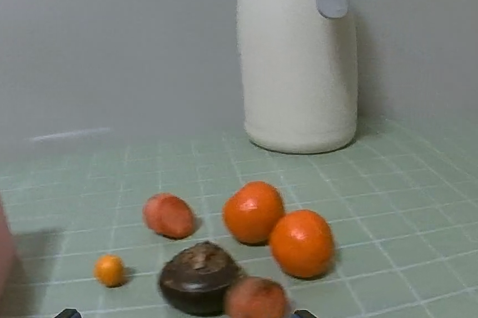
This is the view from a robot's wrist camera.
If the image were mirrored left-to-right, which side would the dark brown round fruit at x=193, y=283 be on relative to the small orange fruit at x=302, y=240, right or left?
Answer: Right.
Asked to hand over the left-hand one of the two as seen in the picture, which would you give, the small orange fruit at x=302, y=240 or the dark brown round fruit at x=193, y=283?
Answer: The dark brown round fruit.
